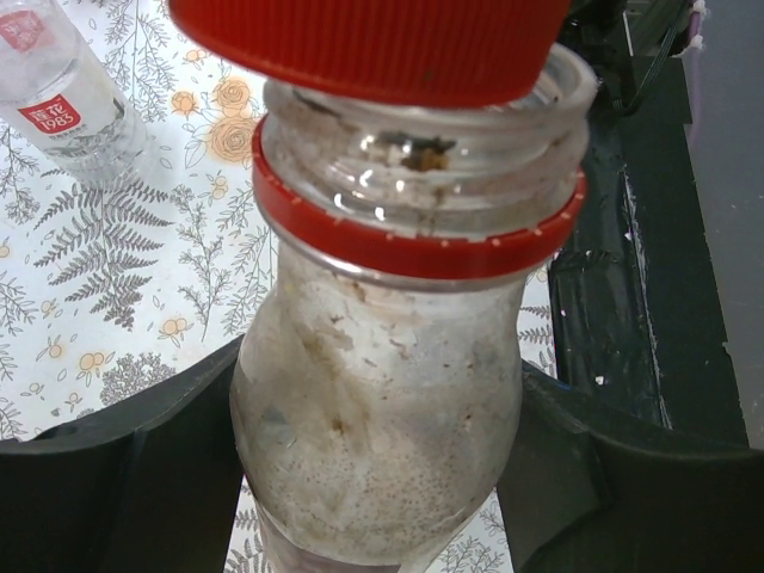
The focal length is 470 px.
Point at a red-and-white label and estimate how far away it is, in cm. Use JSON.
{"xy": [54, 116], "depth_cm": 25.9}
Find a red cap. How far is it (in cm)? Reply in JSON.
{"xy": [418, 53], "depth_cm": 4.7}
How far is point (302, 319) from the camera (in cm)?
7.6
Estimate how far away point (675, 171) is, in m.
0.37
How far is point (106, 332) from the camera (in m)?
0.32
